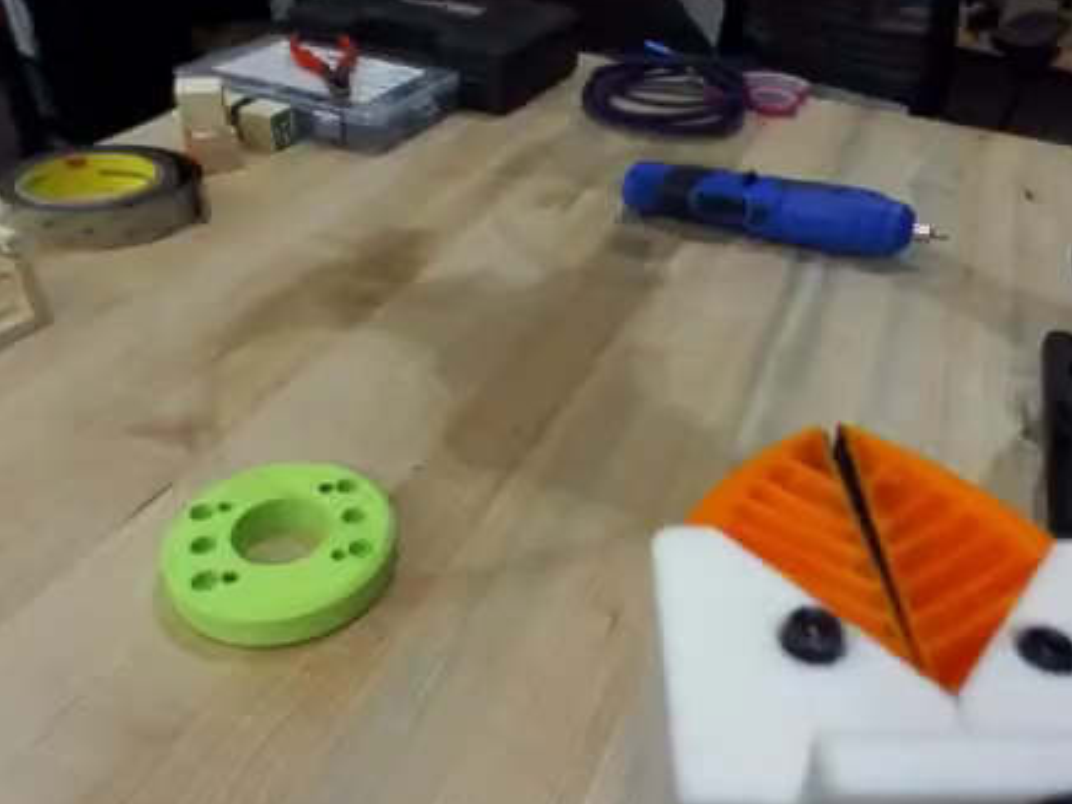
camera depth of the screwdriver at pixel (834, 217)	23.9 in
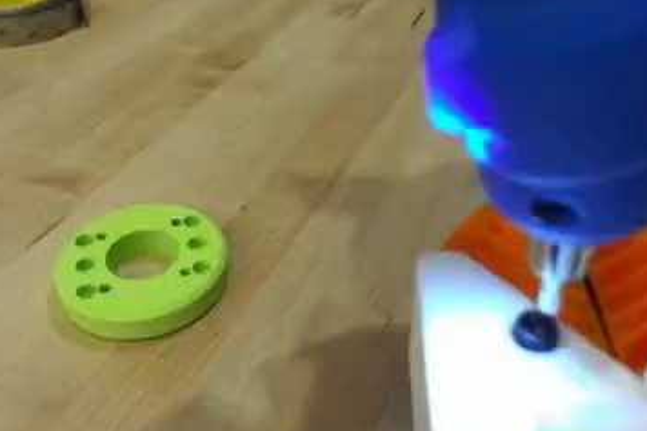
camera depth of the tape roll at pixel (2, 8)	22.9 in
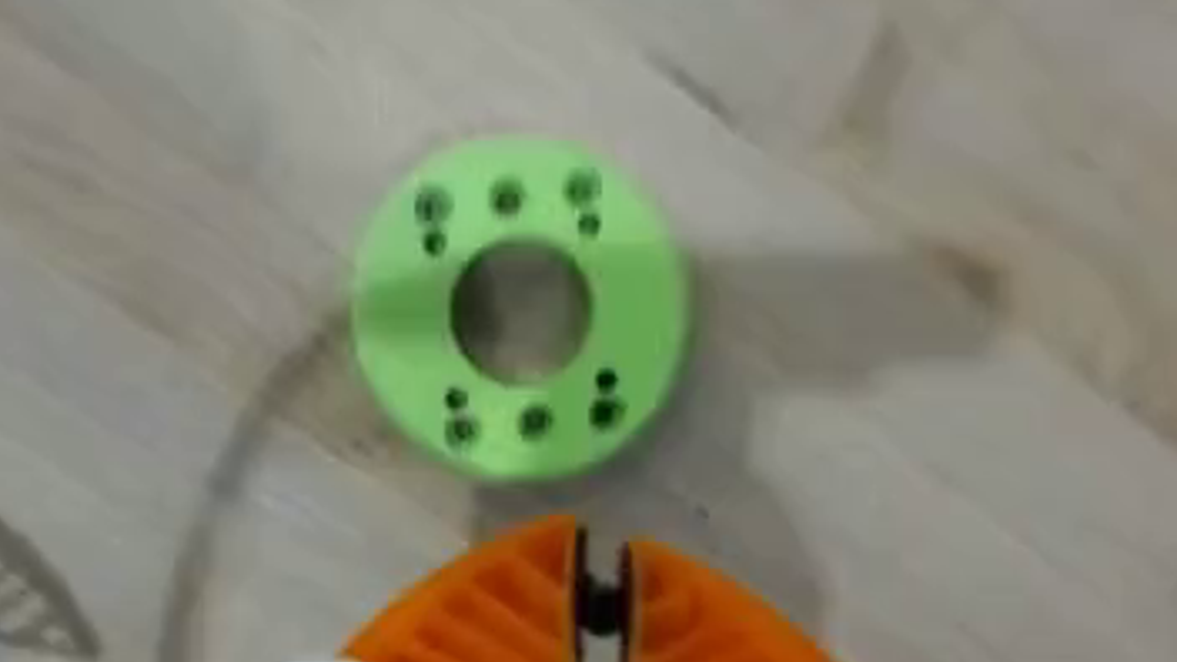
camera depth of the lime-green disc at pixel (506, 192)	12.5 in
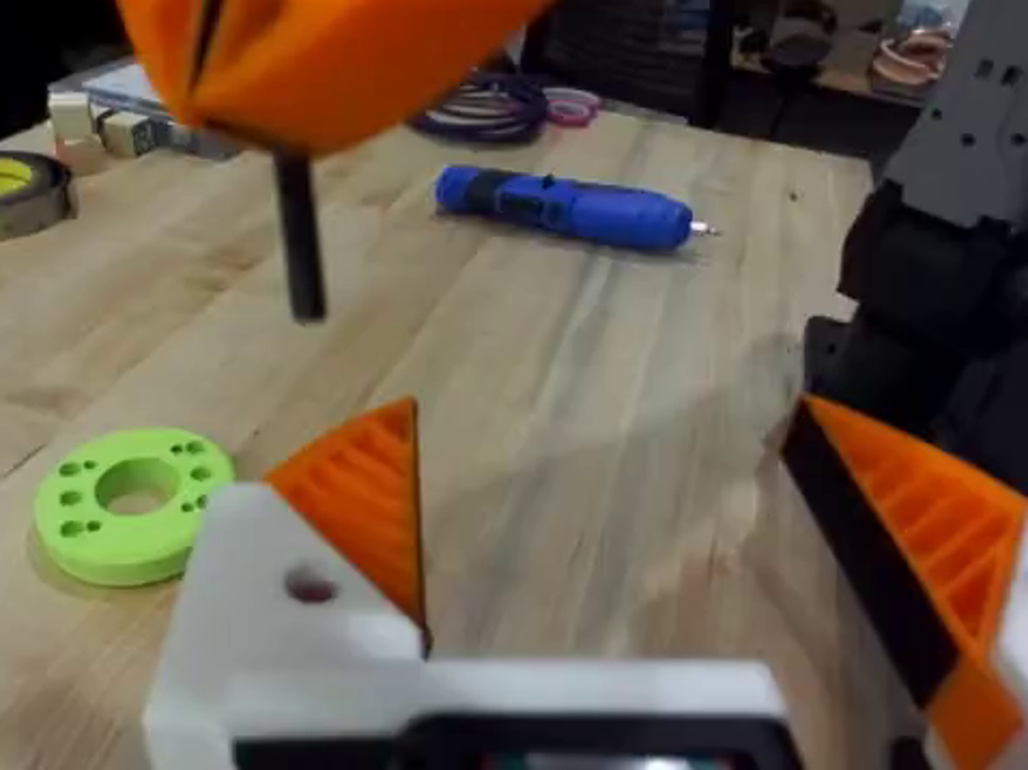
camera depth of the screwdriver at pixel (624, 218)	23.9 in
